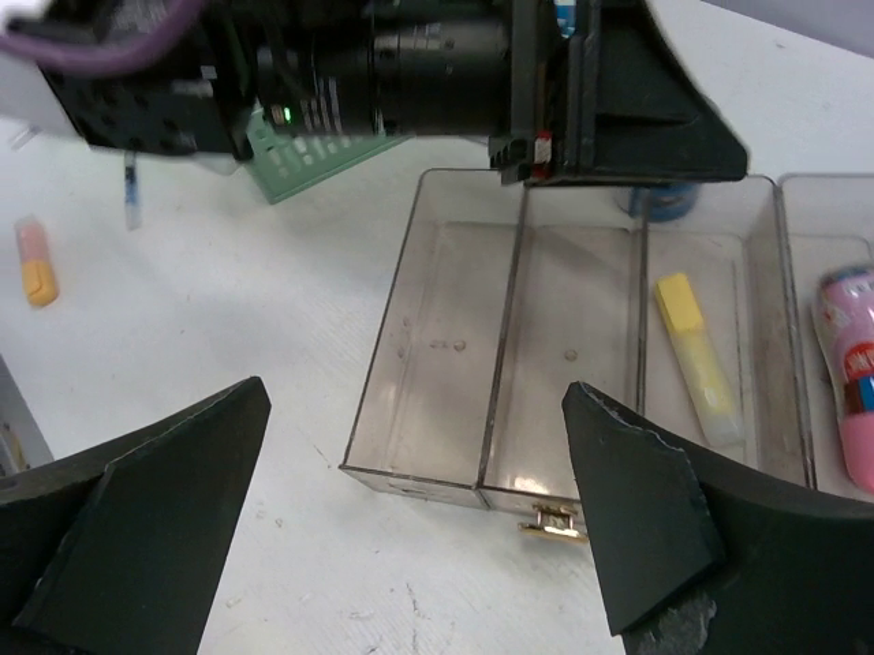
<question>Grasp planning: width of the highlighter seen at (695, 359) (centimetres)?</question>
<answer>2.4 cm</answer>
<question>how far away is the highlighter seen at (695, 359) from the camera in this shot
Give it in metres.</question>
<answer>0.345 m</answer>
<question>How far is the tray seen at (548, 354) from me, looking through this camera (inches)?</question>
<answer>14.7 in</answer>
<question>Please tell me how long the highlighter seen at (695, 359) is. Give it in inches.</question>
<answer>4.6 in</answer>
